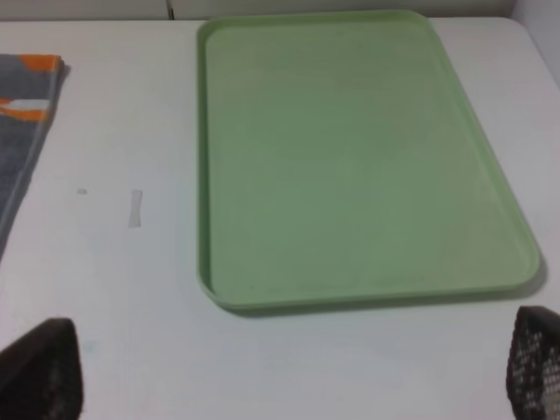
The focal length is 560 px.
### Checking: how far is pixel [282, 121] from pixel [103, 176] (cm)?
17.1 centimetres

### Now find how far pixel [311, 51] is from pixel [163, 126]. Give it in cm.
18.5 centimetres

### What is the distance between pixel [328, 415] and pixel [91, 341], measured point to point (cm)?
17.1 centimetres

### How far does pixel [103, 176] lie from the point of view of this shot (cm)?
49.3 centimetres

